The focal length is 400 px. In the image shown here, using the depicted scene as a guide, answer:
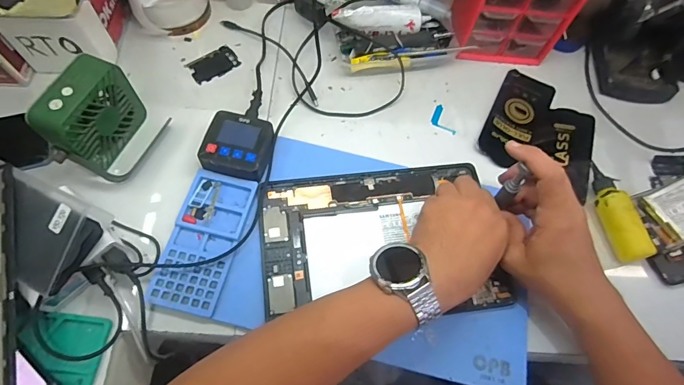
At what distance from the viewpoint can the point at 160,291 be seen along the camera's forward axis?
0.395 metres

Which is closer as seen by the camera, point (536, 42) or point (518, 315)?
point (518, 315)

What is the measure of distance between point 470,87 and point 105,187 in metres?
0.475

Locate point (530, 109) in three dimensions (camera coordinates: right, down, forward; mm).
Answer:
(253, -112, 535)

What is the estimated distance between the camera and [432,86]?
53.9cm

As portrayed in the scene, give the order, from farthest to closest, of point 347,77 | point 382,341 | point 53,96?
1. point 347,77
2. point 53,96
3. point 382,341

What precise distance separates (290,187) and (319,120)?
0.360 ft

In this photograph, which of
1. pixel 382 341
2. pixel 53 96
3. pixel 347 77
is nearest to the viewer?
pixel 382 341

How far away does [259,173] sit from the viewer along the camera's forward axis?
0.448 m

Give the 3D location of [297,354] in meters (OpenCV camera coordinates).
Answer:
(-0.032, 0.116, 0.287)

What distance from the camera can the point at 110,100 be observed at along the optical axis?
425 millimetres

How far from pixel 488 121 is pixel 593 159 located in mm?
133

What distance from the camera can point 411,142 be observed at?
19.95 inches

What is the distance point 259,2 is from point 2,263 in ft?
1.499

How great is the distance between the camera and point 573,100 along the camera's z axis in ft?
1.805

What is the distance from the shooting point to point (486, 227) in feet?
1.197

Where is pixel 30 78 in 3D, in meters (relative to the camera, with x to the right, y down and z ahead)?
(-0.395, -0.144, 0.505)

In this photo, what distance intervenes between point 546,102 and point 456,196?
25.8cm

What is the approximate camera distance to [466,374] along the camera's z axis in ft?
1.265

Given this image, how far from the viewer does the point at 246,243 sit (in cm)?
42.2

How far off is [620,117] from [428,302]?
0.419m

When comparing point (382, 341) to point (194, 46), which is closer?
point (382, 341)
